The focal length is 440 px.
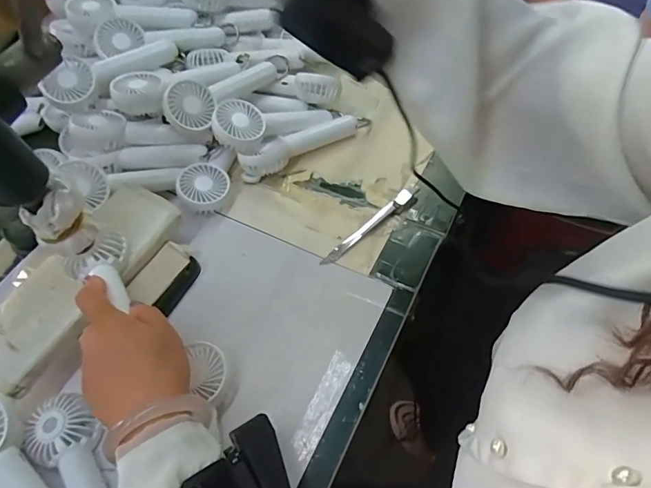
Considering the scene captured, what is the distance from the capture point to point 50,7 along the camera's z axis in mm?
583

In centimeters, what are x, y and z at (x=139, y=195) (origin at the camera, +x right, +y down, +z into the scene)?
(-19.1, -5.0, 45.7)

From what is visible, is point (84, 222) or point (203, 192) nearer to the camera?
point (84, 222)

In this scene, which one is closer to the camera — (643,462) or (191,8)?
(643,462)

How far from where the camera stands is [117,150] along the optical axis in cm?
50.4

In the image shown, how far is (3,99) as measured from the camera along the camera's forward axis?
302 millimetres

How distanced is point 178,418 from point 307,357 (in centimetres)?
14.9

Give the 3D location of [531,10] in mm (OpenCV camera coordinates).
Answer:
(137, -155, 292)

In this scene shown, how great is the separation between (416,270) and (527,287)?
11.34 inches

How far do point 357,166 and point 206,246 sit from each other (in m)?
0.196

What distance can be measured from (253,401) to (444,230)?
0.259m

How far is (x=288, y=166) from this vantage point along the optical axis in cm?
53.1

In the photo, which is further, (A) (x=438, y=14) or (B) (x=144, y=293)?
(B) (x=144, y=293)

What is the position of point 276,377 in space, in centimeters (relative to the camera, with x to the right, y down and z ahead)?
(-4.5, 12.3, 41.3)

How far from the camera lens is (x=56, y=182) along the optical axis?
34.5 cm

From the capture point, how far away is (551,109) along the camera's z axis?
0.918ft

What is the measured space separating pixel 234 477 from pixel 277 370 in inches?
4.97

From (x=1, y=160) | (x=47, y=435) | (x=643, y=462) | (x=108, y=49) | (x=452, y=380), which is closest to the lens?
(x=643, y=462)

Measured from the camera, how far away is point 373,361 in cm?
40.8

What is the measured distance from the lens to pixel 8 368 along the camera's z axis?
0.374m

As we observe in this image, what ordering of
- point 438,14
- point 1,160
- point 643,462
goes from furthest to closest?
point 1,160 → point 438,14 → point 643,462

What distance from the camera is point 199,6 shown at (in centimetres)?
56.0

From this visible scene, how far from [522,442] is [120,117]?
19.83 inches
